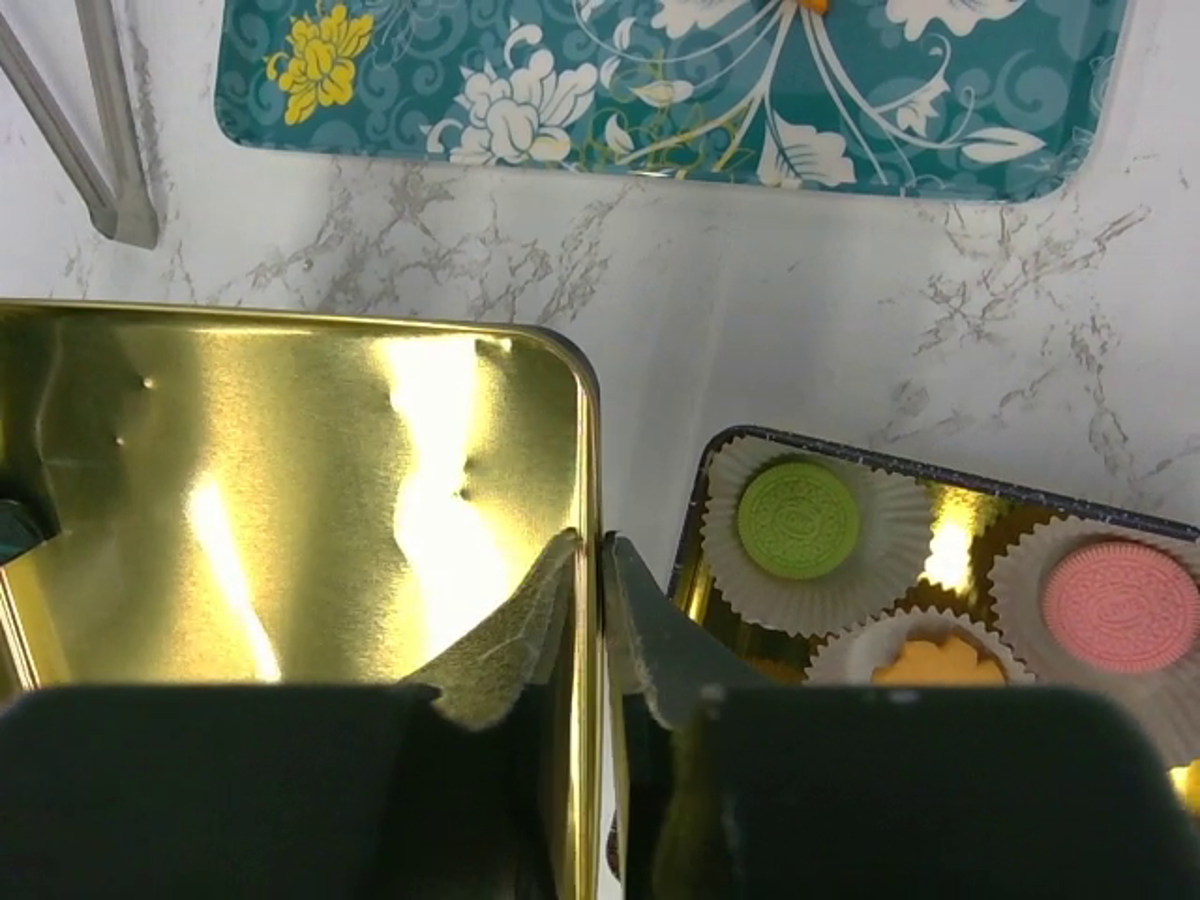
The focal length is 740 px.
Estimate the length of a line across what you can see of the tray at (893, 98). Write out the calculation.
Physical size ≈ 37.6 cm
Edge pixels: (216, 100), (1103, 100)
Size in the image = 1103 - 216 = 887 px
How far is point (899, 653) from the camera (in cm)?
25.7
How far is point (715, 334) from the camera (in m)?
0.297
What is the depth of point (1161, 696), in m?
0.238
